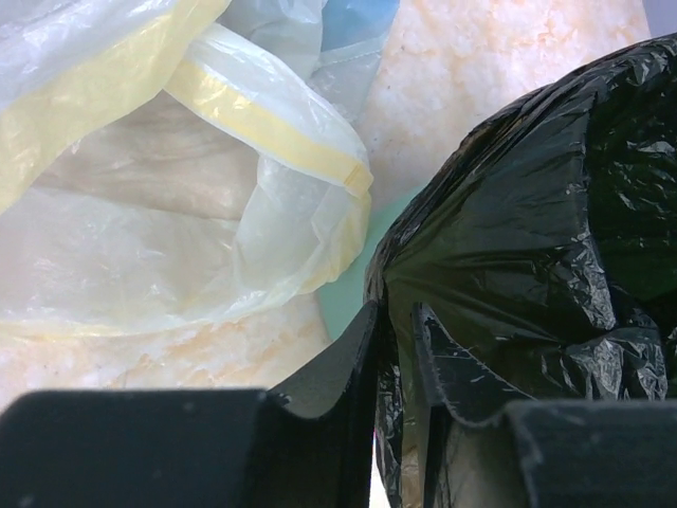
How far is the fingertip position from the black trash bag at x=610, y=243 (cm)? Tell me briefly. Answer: Estimated at 16.0 cm.
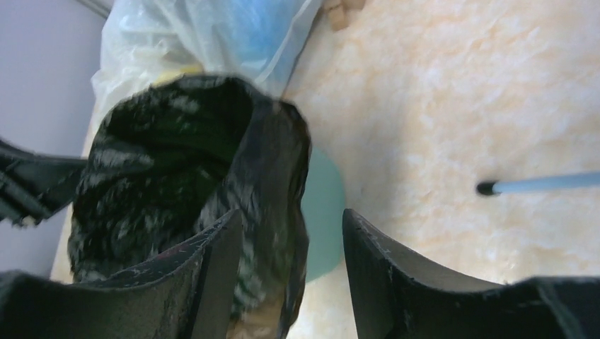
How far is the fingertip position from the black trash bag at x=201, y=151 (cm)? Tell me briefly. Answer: Estimated at 23.6 cm.
